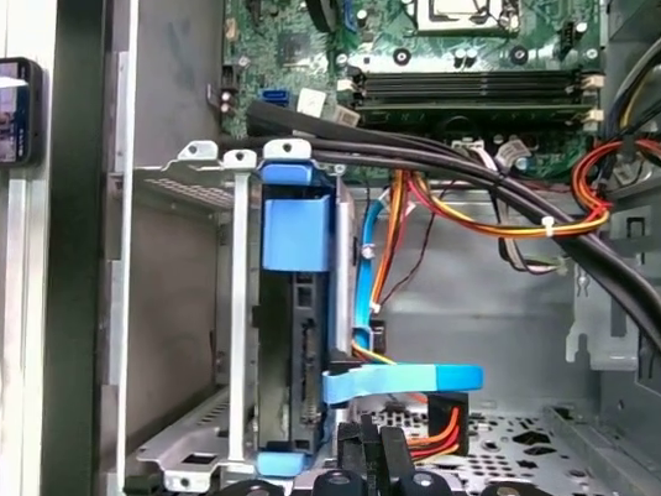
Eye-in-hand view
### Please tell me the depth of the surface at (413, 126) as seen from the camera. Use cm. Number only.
30.7

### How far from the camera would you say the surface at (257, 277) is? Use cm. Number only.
18.7

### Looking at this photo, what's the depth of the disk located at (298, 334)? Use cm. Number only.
18.1

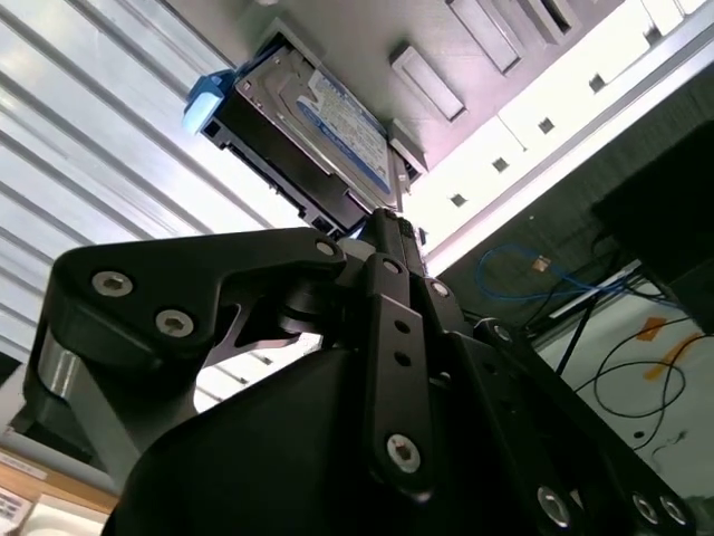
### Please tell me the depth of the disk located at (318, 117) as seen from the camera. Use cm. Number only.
19.5

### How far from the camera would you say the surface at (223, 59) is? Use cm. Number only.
28.7

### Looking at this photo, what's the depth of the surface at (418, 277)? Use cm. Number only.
12.2

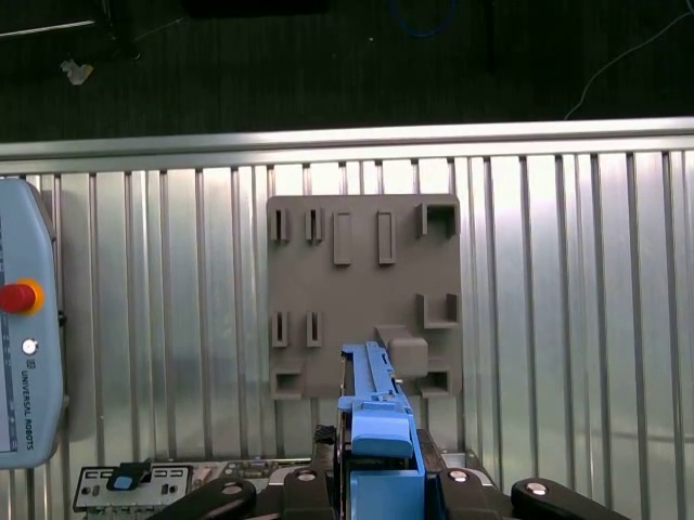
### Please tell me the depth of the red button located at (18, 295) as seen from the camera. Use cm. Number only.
40.8

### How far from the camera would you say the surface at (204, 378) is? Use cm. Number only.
46.8

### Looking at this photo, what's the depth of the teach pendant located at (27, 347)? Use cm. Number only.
42.6

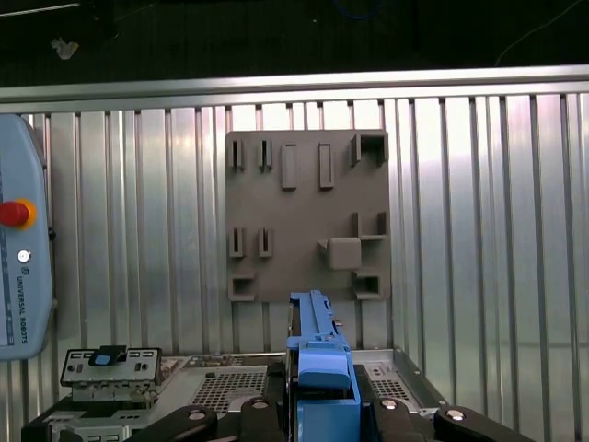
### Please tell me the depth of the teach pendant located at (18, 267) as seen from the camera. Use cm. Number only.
42.7

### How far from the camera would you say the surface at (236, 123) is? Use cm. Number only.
47.0

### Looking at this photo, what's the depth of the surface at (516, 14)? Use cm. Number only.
130.5

